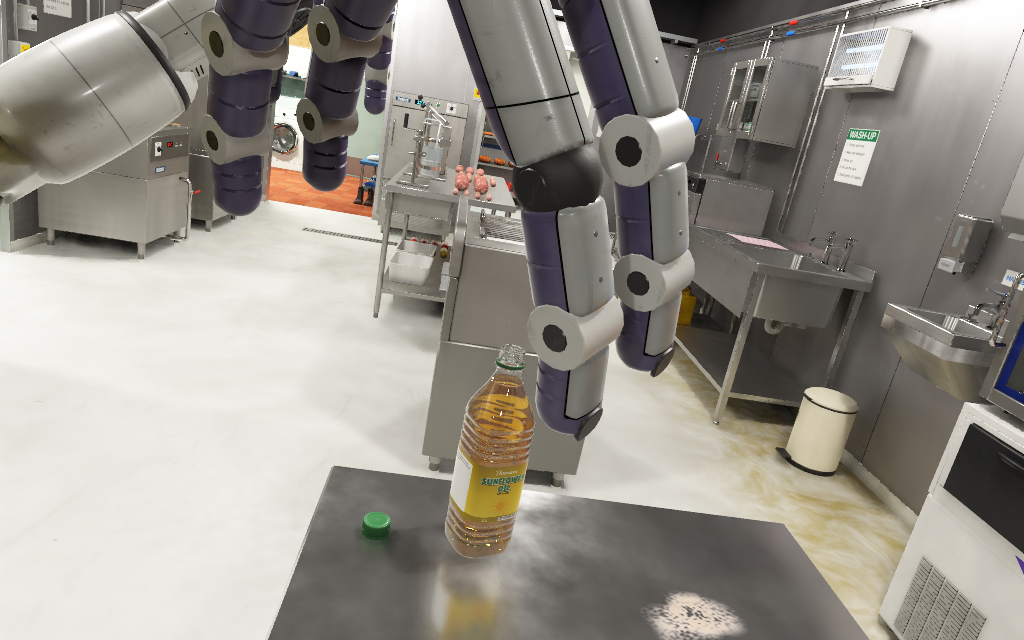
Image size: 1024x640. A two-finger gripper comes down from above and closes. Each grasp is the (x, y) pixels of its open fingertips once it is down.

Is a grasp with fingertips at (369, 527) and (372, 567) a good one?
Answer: No

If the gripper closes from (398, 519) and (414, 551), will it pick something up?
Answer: No

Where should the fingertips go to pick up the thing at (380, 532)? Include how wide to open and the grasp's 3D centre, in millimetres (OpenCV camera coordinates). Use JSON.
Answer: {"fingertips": [[352, 527], [397, 531]], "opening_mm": 57, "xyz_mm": [-176, 270, 867]}

